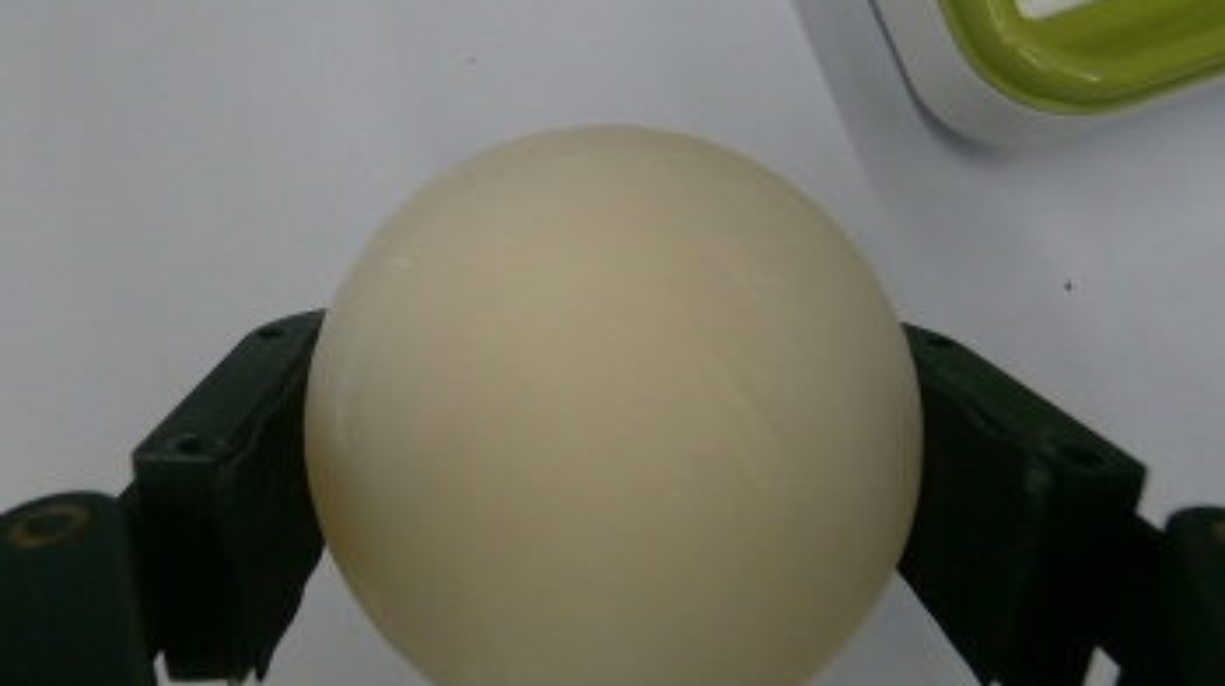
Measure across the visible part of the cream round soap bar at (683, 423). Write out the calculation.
Actual span: about 6.2 cm
Endpoints: (309, 423), (918, 423)
Apparent span = 918 - 309 = 609 px
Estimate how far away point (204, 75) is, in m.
0.180
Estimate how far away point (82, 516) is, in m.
0.065
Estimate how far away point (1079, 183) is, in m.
0.163
